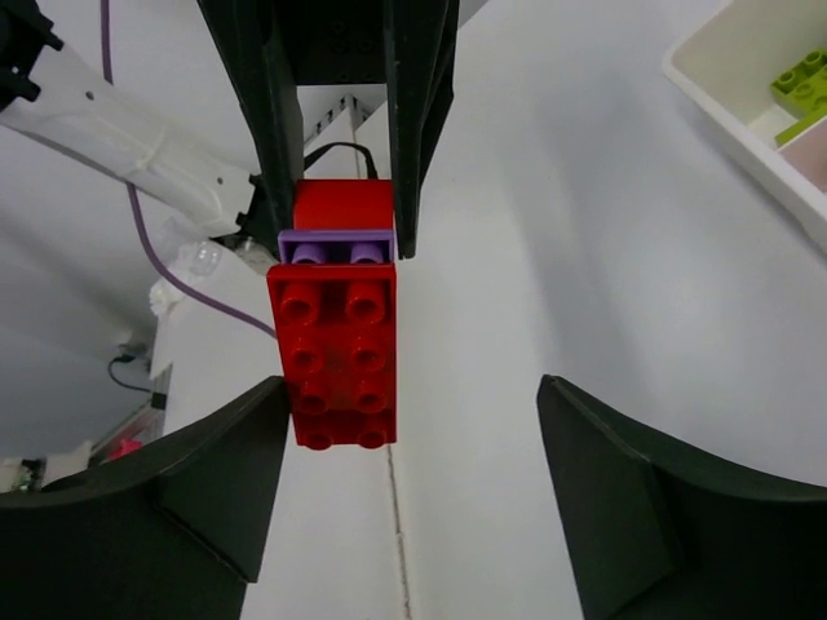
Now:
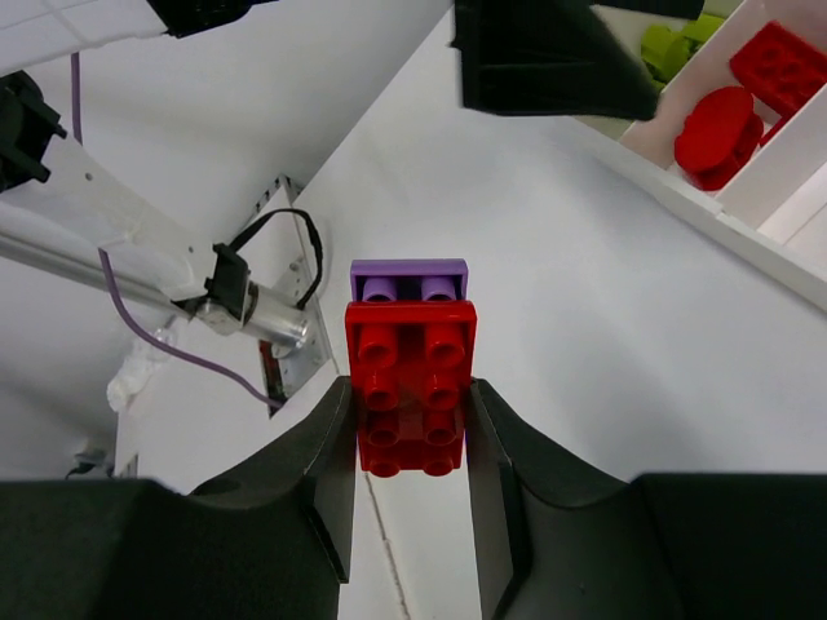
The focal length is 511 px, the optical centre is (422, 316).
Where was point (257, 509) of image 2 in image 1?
on the gripper
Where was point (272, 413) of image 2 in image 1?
hidden
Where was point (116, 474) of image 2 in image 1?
[151, 378]
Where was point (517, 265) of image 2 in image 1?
[600, 266]
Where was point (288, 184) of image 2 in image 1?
[354, 106]
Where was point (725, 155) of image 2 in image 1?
out of view
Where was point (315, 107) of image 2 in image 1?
hidden
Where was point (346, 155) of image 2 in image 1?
hidden
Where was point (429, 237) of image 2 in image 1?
[501, 206]
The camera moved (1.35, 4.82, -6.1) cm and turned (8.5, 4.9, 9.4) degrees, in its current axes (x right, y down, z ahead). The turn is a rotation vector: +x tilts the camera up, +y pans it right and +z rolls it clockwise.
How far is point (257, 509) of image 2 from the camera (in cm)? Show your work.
Same point in image 1: it moves with the camera, so can't triangulate
Depth by eye ≈ 5.5 cm
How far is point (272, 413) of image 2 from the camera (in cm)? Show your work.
Same point in image 1: hidden, so can't triangulate
Depth by eye ≈ 65.2 cm
